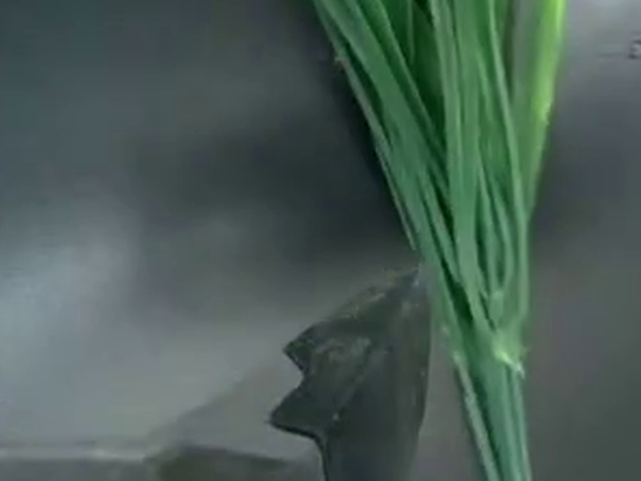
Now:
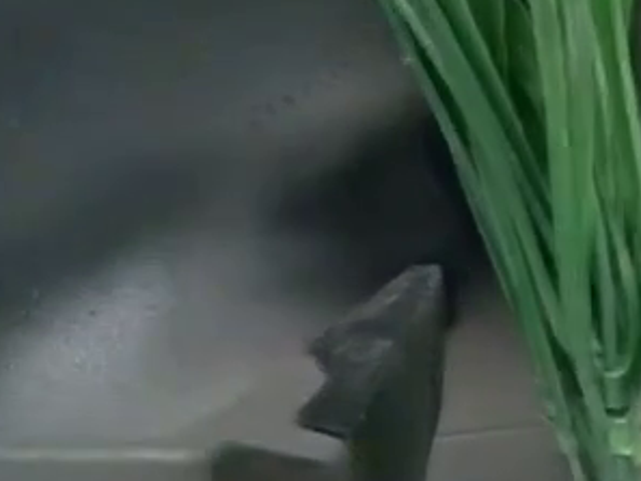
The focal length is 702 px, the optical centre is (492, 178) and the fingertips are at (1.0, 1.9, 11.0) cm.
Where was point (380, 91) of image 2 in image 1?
[291, 87]
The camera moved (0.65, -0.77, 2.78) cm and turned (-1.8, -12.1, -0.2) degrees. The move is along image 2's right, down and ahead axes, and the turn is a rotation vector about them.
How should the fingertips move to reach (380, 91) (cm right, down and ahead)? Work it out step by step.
In image 1: (291, 87)
Lens distortion: small
With the camera's turn undone = (291, 87) rotated by (1.8, 12.1, 0.2) degrees = (444, 68)
Disparity in x = 444 - 380 = 64 px
Pixels from centre = 444 - 492 = -48 px
Depth = (focal length * move right - pixels from centre * move ahead) / disparity = (702 * 0.65 - (-48) * 2.78) / 64 = (456.3 - (-133.44)) / 64 = 589.74 / 64 = 9.2 cm
Right of the camera = (x - centre x) * depth / focal length = (380 - 492) * 9.2 / 702 = -1.5 cm
Down from the camera = (y - centre y) * depth / focal length = (91 - 178) * 9.2 / 702 = -1.1 cm
Offset = (right, down, depth) - fingertips = (-1.5, -1.1, 9.2) - (1.0, 1.9, 11.0) = (-2.5, -3.0, -1.8) cm
Is that point where the fingertips would close? no
